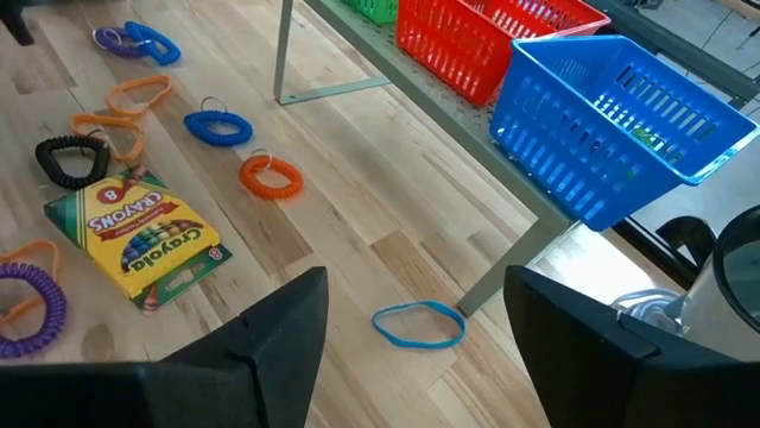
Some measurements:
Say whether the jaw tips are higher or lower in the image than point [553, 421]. higher
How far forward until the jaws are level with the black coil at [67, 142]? ~21.8 cm
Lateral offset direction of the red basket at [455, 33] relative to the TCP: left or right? right
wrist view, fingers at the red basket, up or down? up
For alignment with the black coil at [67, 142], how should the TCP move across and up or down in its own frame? 27.8 cm to the left, then 0.0 cm up
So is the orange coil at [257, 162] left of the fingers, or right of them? left
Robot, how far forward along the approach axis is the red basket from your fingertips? ~18.5 cm
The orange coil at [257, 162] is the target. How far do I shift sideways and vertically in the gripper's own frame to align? 13.4 cm to the left, then 2.7 cm down
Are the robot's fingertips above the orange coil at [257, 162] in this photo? no
